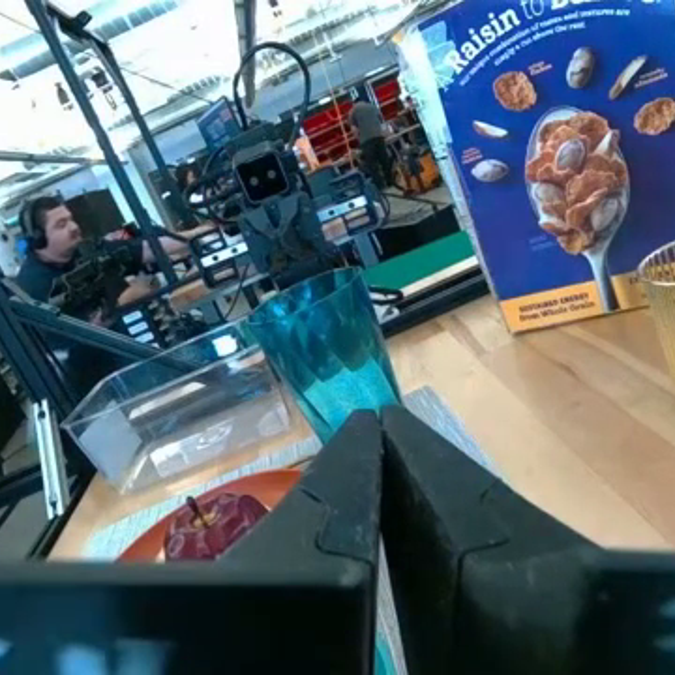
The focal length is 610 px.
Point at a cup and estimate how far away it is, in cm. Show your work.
Position in the image: (312, 329)
Endpoints: (282, 378), (378, 326)
Size in pixels = sqrt((378 - 282)^2 + (378 - 326)^2) = 109 px
Actual size: about 7.9 cm
Distance = focal length * actual size / size in pixels = 610 * 7.9 / 109 = 44.2 cm
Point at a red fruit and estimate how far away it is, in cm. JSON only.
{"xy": [209, 525], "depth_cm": 33.9}
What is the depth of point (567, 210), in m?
0.539
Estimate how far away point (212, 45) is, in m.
5.133
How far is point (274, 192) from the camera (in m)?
0.604
